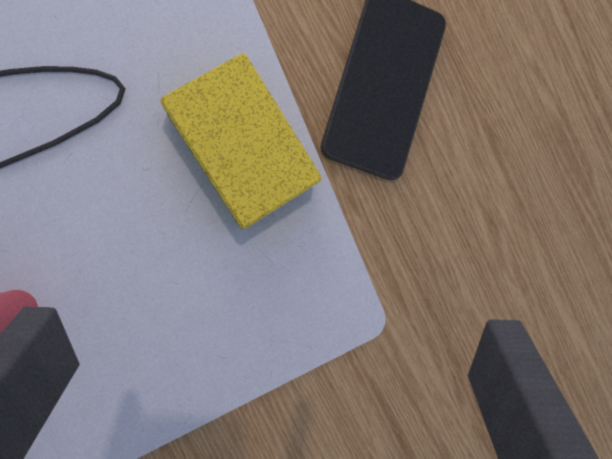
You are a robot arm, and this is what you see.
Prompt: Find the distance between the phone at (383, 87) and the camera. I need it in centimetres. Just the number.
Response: 34.6

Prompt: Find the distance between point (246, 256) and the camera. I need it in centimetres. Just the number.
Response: 32.9

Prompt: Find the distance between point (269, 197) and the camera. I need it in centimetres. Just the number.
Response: 29.8

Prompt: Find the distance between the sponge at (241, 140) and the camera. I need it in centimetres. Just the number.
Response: 29.5

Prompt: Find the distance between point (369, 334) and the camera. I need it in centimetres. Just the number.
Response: 34.7

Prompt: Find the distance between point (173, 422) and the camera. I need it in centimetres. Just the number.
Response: 31.8

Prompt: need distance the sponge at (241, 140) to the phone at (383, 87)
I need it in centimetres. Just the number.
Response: 13.5

